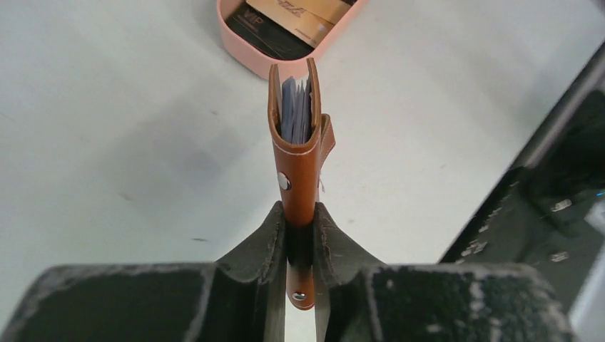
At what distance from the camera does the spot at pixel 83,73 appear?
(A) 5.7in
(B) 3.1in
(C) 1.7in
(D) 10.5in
D
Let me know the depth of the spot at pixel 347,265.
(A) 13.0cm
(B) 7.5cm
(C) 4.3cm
B
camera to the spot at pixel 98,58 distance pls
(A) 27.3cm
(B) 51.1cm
A
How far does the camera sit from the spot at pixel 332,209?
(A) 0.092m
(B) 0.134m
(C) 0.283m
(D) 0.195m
C
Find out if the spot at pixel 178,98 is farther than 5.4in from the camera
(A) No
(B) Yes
B
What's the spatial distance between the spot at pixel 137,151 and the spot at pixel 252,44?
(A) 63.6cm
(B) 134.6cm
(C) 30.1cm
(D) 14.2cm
D
